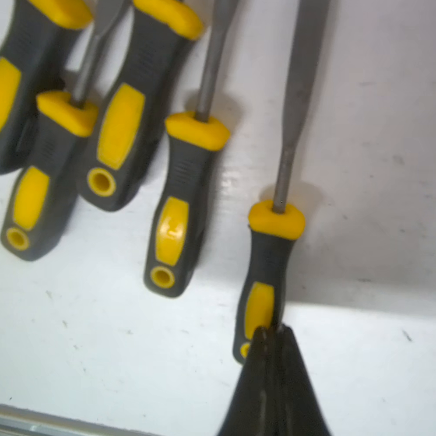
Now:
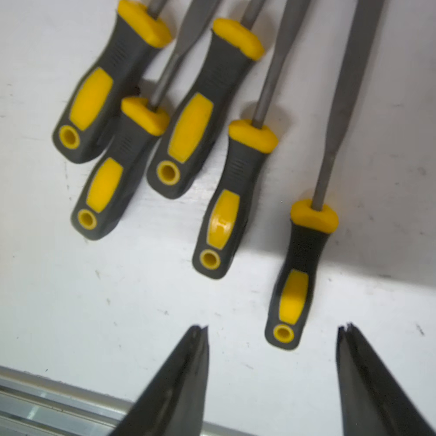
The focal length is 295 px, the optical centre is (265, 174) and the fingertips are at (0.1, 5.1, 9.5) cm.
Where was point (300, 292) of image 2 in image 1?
[266, 306]
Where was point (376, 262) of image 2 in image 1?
[353, 266]
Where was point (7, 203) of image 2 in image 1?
out of view
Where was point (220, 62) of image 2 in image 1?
[147, 43]
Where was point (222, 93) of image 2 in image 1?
[154, 82]
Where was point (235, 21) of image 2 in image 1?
out of view
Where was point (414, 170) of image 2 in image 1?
[390, 159]
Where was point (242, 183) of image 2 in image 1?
[190, 188]
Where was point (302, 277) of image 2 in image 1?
[267, 290]
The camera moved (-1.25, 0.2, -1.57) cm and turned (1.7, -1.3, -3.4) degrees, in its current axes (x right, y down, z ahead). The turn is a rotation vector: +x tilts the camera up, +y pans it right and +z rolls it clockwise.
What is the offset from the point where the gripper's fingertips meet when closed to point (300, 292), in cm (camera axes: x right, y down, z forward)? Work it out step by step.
In image 1: (266, 306)
Lens distortion: small
With the camera's turn undone = (266, 306) rotated by (-1.7, 1.3, 3.4) degrees = (265, 317)
Disparity in x = 265 - 300 = -35 px
Pixels from centre = 265 - 265 = 0 px
Depth = (focal length * move right - pixels from centre * move ahead) / disparity = (295 * (-1.25) - 0 * (-1.57)) / (-35) = (-368.75 - 0) / (-35) = -368.75 / (-35) = 10.5 cm
Right of the camera ≈ 1.2 cm
Down from the camera ≈ 3.9 cm
Offset = (right, down, depth) - fingertips = (1.2, 3.9, 10.5) - (0.1, 5.1, 9.5) = (1.1, -1.2, 1.0) cm
Would the fingertips close on that exact spot? maybe
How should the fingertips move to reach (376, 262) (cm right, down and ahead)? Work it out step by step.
In image 1: (353, 266)
Lens distortion: small
With the camera's turn undone = (353, 266) rotated by (-1.7, 1.3, 3.4) degrees = (355, 282)
Disparity in x = 355 - 376 = -21 px
Pixels from centre = 355 - 265 = 90 px
Depth = (focal length * move right - pixels from centre * move ahead) / disparity = (295 * (-1.25) - 90 * (-1.57)) / (-21) = (-368.75 - (-141.3)) / (-21) = -227.45 / (-21) = 10.8 cm
Right of the camera ≈ 4.1 cm
Down from the camera ≈ 3.0 cm
Offset = (right, down, depth) - fingertips = (4.1, 3.0, 10.8) - (0.1, 5.1, 9.5) = (4.0, -2.1, 1.3) cm
Would the fingertips close on that exact spot? no
